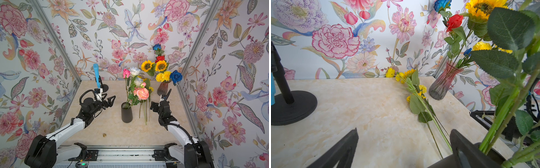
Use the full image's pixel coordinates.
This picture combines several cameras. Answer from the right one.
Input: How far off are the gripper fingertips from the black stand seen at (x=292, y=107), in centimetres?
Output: 36.7 cm.
